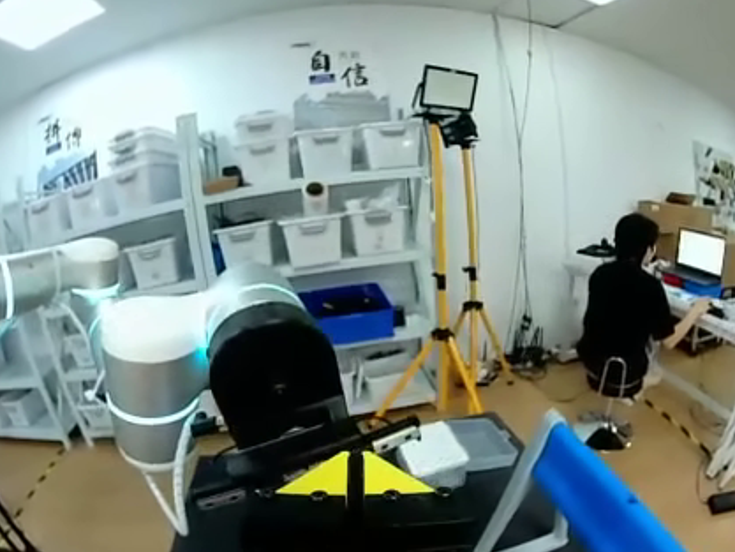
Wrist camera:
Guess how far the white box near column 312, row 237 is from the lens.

5.5 ft or so.

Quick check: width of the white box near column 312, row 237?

roughly 0.8 ft

